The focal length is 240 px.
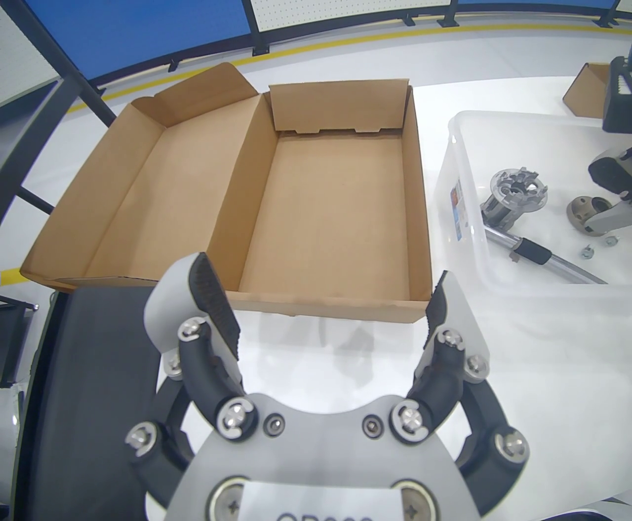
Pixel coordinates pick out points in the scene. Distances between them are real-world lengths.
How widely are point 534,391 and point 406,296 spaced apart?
0.149m

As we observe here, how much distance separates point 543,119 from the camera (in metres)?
0.224

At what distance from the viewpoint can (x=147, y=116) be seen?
15.06 inches

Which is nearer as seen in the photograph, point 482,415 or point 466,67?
point 482,415

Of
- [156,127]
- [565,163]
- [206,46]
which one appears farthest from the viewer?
[206,46]

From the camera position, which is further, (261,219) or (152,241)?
(261,219)

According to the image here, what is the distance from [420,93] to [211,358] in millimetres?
515

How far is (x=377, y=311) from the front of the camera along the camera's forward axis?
8.14 inches

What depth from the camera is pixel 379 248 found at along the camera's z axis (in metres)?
0.294

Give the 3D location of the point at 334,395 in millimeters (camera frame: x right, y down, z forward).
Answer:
(24, 134, 236)

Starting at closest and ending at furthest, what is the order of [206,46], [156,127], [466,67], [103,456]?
1. [103,456]
2. [156,127]
3. [466,67]
4. [206,46]

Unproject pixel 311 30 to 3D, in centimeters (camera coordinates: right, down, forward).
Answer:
(0.7, -167.7, 161.2)

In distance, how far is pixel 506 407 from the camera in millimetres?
208

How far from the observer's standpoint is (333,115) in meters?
0.353

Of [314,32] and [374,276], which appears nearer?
[374,276]

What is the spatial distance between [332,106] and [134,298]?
39.0 cm

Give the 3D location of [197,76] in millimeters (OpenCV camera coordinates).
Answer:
(-165, -273, 330)

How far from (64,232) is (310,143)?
36.9 cm

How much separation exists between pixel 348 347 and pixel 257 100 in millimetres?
358

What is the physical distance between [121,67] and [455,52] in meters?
2.276

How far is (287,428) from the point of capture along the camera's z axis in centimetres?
6.1

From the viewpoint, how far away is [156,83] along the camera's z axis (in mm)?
1612

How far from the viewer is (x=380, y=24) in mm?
1579
